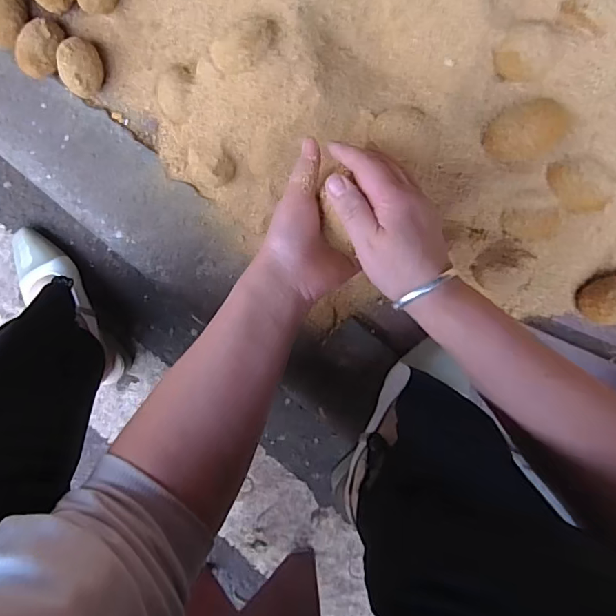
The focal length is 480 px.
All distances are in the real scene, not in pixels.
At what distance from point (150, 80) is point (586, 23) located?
413mm

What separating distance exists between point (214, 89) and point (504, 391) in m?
0.361

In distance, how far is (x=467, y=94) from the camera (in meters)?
0.462

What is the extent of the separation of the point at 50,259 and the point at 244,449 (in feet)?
1.476

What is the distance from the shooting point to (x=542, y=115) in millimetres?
445

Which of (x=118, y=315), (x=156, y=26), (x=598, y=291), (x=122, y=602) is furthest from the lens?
(x=118, y=315)

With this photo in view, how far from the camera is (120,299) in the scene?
662 millimetres

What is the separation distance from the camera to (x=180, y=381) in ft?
1.061

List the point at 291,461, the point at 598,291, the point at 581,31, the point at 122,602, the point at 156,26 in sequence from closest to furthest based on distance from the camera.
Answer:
the point at 122,602 < the point at 581,31 < the point at 156,26 < the point at 598,291 < the point at 291,461

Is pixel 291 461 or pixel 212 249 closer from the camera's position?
pixel 212 249

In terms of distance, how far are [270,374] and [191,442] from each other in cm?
7.2

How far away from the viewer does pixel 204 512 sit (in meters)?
0.314

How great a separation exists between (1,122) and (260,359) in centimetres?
44.0

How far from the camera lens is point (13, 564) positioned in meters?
0.228

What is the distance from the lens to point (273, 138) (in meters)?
0.460

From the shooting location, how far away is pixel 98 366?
0.547 metres

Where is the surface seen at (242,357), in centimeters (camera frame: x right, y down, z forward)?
(-5.0, 3.2, 33.7)

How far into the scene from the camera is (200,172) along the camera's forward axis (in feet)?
1.560

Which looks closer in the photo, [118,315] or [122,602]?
[122,602]

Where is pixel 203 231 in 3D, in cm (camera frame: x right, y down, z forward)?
(-12.5, -9.1, 53.8)

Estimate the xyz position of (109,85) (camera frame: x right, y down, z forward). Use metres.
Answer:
(-0.230, -0.257, 0.496)
